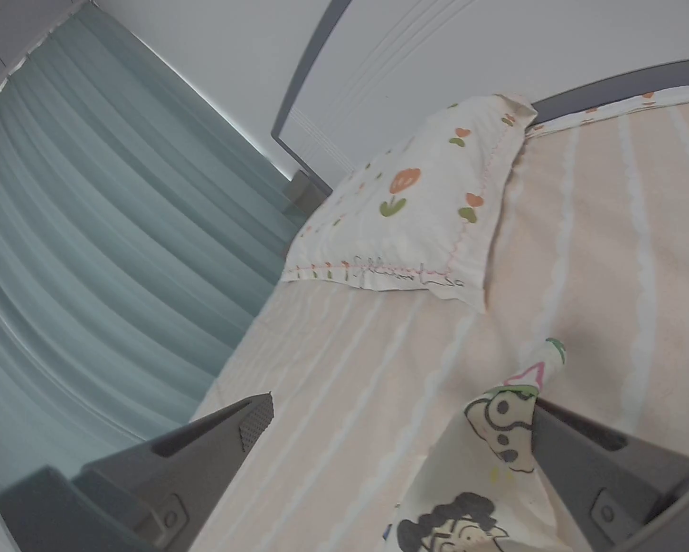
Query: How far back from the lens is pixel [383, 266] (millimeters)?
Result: 313 millimeters, roughly.
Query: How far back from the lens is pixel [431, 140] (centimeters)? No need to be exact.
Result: Roughly 31 centimeters.
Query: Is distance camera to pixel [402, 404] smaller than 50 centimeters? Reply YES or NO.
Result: YES
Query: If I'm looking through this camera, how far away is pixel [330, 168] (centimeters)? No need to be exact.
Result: 92 centimeters, roughly.
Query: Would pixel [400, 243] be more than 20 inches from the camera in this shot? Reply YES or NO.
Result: NO
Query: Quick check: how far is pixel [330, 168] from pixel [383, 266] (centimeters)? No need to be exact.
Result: They're about 74 centimeters apart.
